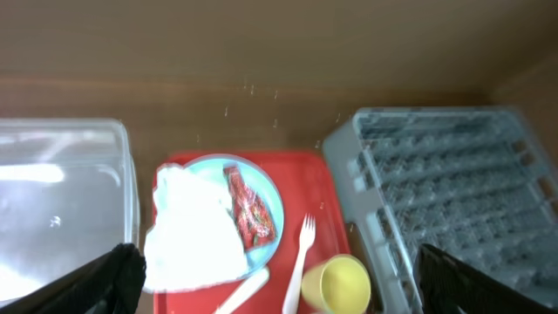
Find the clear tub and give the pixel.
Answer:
[52, 174]

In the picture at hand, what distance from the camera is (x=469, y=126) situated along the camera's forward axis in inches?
26.43

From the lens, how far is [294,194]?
19.49 inches

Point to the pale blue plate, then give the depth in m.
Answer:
(268, 188), 0.468 m

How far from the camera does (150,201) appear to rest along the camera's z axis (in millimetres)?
412

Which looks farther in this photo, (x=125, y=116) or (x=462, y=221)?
(x=462, y=221)

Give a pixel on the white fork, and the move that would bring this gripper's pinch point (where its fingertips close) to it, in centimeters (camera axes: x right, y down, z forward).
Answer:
(300, 253), offset (3.4, 11.8, 35.4)

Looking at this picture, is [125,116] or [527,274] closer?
[125,116]

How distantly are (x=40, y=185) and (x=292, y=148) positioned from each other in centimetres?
38.4

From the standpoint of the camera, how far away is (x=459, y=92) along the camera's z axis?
31.84 inches

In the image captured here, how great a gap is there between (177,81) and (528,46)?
0.813 metres

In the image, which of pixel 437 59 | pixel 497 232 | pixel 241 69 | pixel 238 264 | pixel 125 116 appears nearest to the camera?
pixel 238 264

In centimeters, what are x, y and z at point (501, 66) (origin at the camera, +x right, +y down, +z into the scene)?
(58.2, -23.9, 73.2)

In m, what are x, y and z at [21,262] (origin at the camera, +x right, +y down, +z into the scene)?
(-0.308, 0.124, 0.335)

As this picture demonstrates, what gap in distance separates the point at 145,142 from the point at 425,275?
45.0 centimetres

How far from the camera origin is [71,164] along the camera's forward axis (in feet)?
1.290

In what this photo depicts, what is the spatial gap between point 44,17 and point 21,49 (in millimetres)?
72

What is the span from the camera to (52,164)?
384 millimetres

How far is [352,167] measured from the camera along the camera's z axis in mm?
487

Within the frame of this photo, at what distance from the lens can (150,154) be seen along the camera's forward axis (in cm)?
44.4
